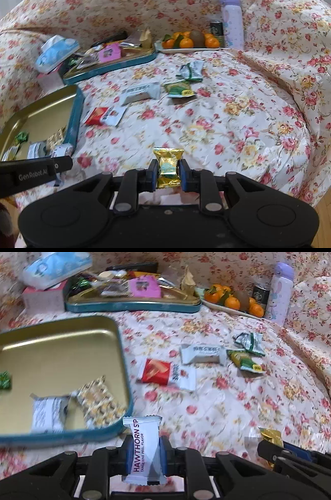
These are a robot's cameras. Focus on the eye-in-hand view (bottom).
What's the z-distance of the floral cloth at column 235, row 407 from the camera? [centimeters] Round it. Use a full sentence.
Seen from the camera, the floral cloth at column 235, row 407 lies at a depth of 25 cm.
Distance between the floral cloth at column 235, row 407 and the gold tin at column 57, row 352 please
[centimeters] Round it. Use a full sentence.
The direct distance between the floral cloth at column 235, row 407 and the gold tin at column 57, row 352 works out to 29 cm.
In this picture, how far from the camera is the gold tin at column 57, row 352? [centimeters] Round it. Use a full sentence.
Along the camera's viewing axis, the gold tin at column 57, row 352 is 28 cm out.
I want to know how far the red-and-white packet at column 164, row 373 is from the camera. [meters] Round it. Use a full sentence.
Seen from the camera, the red-and-white packet at column 164, row 373 lies at a depth of 0.25 m.
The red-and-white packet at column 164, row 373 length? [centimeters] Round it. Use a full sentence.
From one end to the other, the red-and-white packet at column 164, row 373 is roughly 8 cm.
